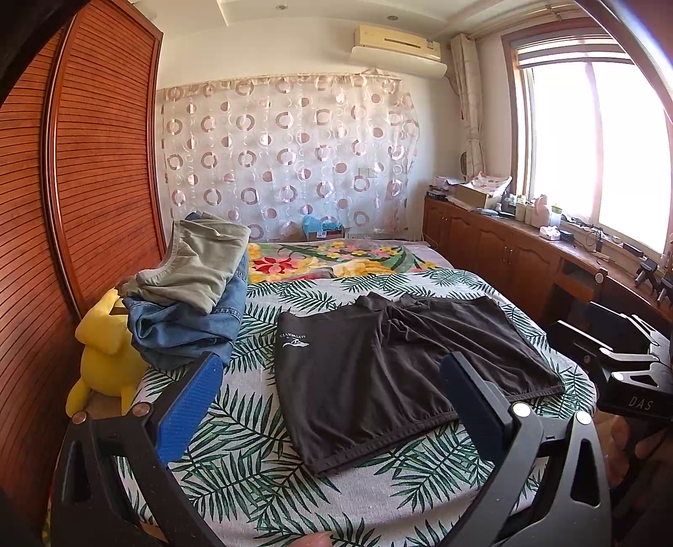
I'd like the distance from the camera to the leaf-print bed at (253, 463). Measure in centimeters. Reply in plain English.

Its depth is about 20.4 cm.

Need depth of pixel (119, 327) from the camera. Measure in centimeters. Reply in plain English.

Depth: 44.2 cm.

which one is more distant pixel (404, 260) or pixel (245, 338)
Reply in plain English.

The farther one is pixel (404, 260).

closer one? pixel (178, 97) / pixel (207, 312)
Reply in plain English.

Pixel (207, 312) is in front.

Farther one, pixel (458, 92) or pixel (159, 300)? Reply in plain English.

Pixel (458, 92) is further away.

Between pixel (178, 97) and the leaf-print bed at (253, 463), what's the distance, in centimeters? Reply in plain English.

About 238.2 cm.

